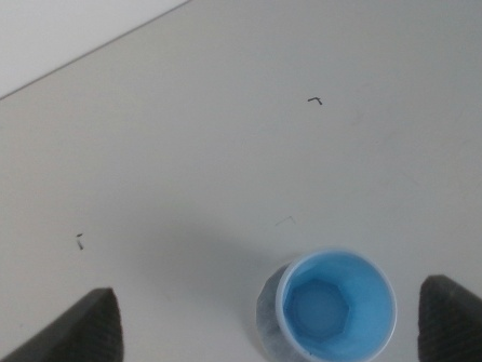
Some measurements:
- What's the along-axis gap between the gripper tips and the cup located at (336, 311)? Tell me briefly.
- Roughly 201 mm ahead of the tips.
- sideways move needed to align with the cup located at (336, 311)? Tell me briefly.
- 53 mm right or so.
